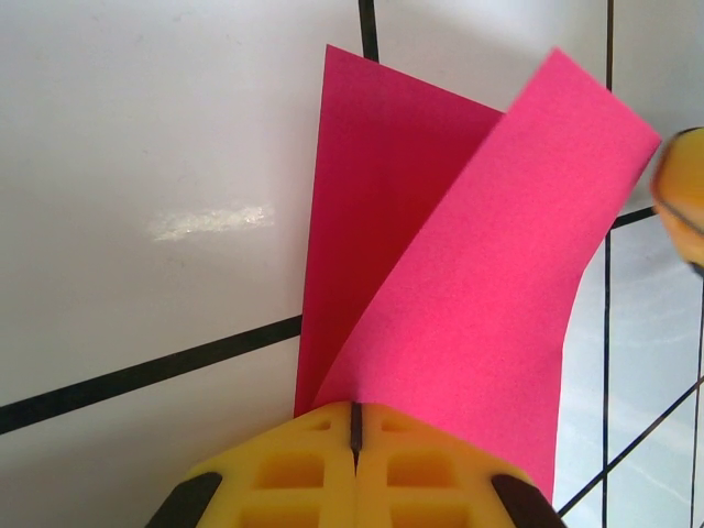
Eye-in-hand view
How much farther pixel (634, 408) is than pixel (581, 134) from the camera: 53 mm.
Between pixel (336, 167) and pixel (625, 156), the greater distance from the camera belongs to pixel (625, 156).
In terms of distance to the camera, between pixel (638, 491) and pixel (289, 37) the larger belongs to pixel (638, 491).
The range from the camera to pixel (230, 96) is 73 mm.
The 3D distance between pixel (625, 156) and pixel (289, 37) comes to 126 mm.
Pixel (230, 96) and pixel (581, 134) are 108 mm apart.
